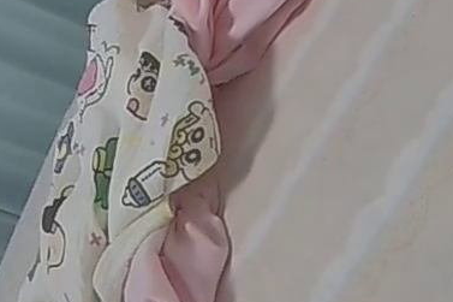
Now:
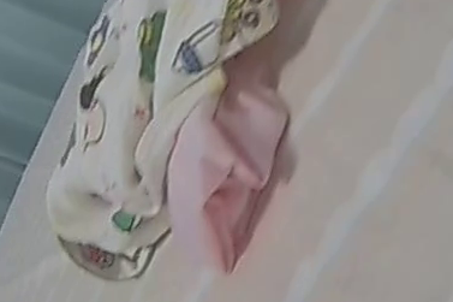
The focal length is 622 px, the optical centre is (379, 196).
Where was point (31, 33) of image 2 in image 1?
[21, 89]
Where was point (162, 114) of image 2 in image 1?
[116, 243]
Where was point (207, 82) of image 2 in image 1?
[155, 214]
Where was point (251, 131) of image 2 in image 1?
[195, 267]
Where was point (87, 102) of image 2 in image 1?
[49, 225]
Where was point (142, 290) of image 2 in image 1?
out of view
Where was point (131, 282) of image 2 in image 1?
out of view
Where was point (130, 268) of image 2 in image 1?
out of view
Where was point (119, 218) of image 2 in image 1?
out of view
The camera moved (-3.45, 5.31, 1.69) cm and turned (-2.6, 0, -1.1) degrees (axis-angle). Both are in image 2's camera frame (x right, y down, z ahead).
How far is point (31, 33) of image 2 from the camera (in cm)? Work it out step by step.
Match in image 1: (21, 89)
Lens distortion: too large to triangulate
Depth by eye ≈ 148.4 cm
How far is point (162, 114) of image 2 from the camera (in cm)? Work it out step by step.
Match in image 1: (116, 243)
Lens distortion: too large to triangulate
Depth by eye ≈ 32.8 cm
